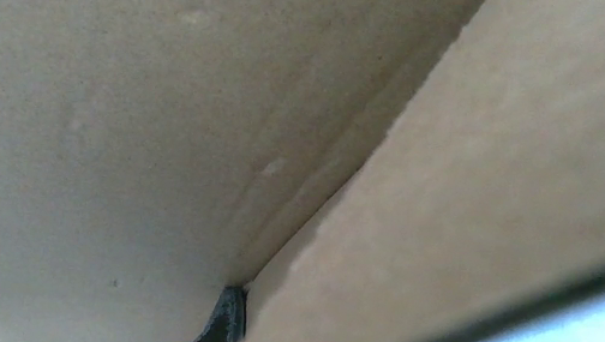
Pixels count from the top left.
Could you estimate how far pixel (147, 185) is from the camera?
Answer: The z-distance from the camera to pixel (147, 185) is 0.095 metres.
Tell me the distance from the camera to pixel (221, 323).
Answer: Relative to the camera, pixel (221, 323) sits at a depth of 0.101 metres.
Pixel (249, 315) is how far from the camera?
Answer: From where the picture was taken, pixel (249, 315) is about 0.109 metres away.
Give the depth of pixel (252, 129) relative to the camera.
Answer: The estimated depth of pixel (252, 129) from the camera is 0.085 metres.
How much distance separates the camera from pixel (196, 155)?
Answer: The z-distance from the camera to pixel (196, 155) is 0.089 metres.
What's the range from the camera to pixel (102, 71)?
Answer: The distance between the lens and pixel (102, 71) is 0.075 metres.
what's the real distance pixel (102, 71) to pixel (147, 185)
Answer: As the crow flies, pixel (102, 71) to pixel (147, 185) is 0.026 metres.
Estimate the distance from the camera to pixel (81, 31).
Answer: From where the picture was taken, pixel (81, 31) is about 0.070 metres away.
